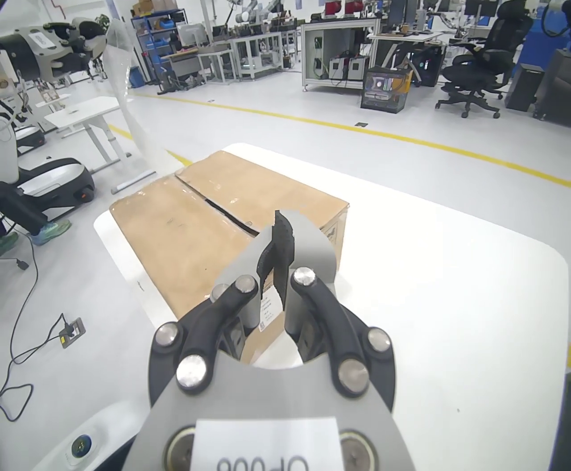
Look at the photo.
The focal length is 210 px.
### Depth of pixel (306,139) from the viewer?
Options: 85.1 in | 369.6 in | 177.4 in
85.1 in

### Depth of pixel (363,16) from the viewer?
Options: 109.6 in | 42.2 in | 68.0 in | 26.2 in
109.6 in

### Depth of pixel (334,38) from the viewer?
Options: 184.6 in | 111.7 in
111.7 in

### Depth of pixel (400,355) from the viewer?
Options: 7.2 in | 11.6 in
11.6 in

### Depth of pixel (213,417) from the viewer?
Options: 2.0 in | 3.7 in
2.0 in

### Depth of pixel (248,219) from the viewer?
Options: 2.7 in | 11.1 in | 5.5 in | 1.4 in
11.1 in

